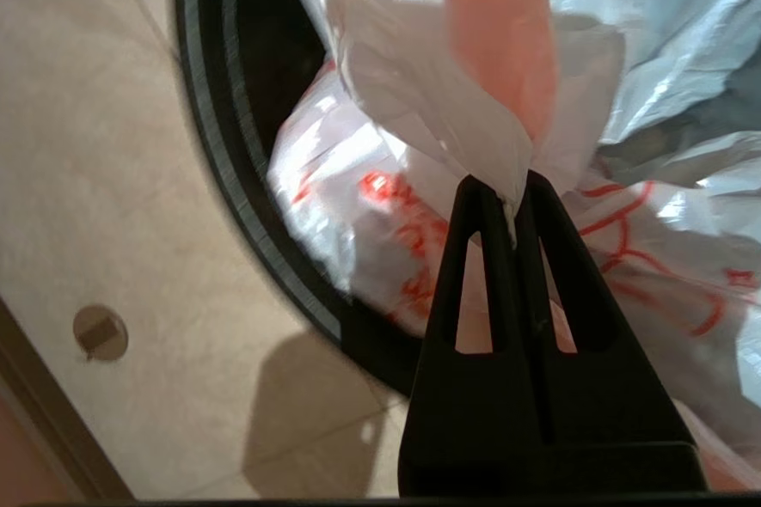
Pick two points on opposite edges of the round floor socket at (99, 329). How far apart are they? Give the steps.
Real size ≈ 5.9 cm
Endpoints: (87, 305), (114, 360)
Apparent size = √((114 − 87)² + (360 − 305)²) = 61 px
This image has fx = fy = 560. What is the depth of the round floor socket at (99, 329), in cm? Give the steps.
Distance = focal length × real size ÷ apparent size = 560 × 5.9 ÷ 61 = 54.2 cm
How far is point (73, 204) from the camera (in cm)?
50.6
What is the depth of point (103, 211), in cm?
50.3
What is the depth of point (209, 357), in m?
0.518
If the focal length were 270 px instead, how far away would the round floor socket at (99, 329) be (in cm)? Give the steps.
Distance = focal length × real size ÷ apparent size = 270 × 5.9 ÷ 61 = 26.1 cm
